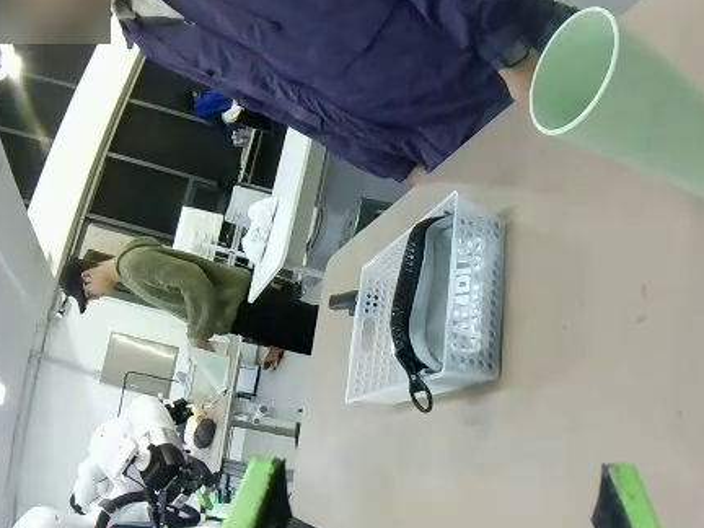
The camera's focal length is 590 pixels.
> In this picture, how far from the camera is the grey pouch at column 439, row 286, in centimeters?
About 62.0 centimeters.
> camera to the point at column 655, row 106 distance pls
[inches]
Looks like 12.0 inches.
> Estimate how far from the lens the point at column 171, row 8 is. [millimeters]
The depth is 753 millimeters.
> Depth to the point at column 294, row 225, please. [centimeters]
Around 196.7 centimeters.
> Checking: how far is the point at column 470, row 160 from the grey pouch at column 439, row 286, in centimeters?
Approximately 22.5 centimeters.
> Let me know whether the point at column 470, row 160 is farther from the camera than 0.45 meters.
Yes
